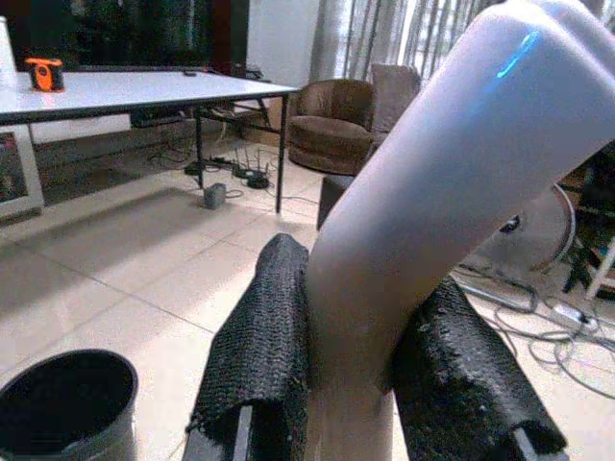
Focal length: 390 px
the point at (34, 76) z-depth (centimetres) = 103.8
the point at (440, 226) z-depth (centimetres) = 5.9
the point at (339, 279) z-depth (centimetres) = 6.6
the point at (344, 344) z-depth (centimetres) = 7.1
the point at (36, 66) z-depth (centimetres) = 102.8
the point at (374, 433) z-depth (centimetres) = 8.6
